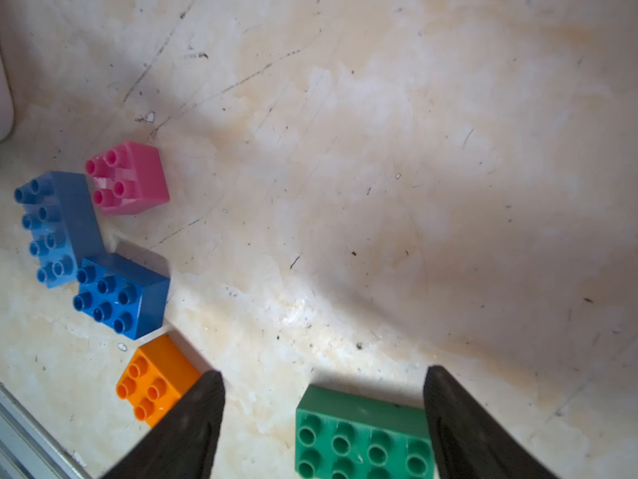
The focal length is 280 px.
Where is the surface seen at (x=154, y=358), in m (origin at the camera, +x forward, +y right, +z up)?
(0.162, -0.096, -0.065)

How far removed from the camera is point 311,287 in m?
0.15

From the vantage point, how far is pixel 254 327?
16.1cm

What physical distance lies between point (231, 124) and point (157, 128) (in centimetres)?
5.3

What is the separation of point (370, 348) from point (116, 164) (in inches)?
6.43

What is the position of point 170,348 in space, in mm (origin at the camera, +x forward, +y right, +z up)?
(174, -93, -63)

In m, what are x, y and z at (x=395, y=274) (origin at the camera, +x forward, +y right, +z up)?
(0.136, 0.037, -0.016)

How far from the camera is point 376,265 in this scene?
0.454ft

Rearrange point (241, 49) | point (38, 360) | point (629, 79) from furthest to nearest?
point (38, 360), point (241, 49), point (629, 79)

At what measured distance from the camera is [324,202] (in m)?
0.14

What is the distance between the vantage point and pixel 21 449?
0.23 metres

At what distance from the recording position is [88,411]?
206 mm

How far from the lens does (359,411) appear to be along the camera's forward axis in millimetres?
133

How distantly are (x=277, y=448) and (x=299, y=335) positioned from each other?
0.218ft

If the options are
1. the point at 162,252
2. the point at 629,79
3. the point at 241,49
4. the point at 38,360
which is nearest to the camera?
the point at 629,79

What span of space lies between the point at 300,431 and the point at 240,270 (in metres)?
0.08

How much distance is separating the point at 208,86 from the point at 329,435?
0.18 meters

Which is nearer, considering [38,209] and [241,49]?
[241,49]

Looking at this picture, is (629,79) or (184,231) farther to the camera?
(184,231)

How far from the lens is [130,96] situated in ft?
0.57

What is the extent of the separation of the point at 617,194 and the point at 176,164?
0.21 meters

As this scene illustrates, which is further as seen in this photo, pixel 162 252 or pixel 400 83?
pixel 162 252

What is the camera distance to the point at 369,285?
0.460 feet
